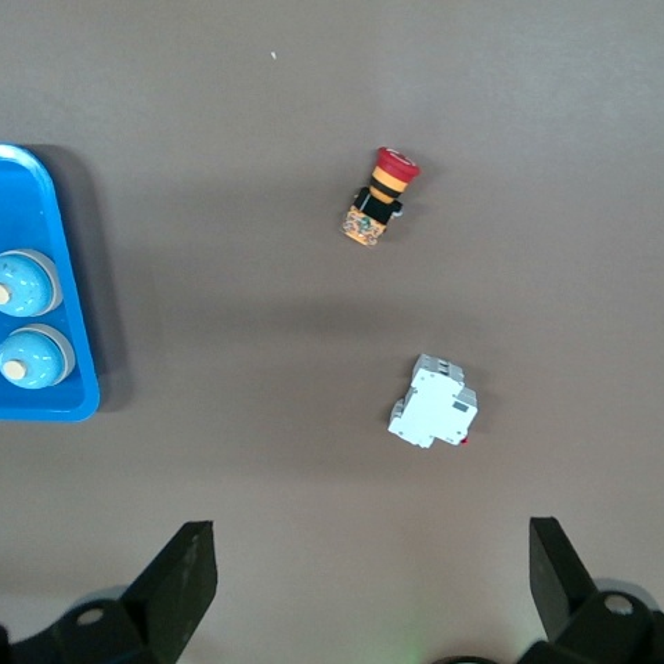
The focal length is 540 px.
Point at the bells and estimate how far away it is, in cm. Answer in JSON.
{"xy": [20, 282], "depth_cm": 47.5}
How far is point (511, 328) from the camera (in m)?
0.499
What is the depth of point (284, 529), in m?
0.602
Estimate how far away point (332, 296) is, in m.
0.499
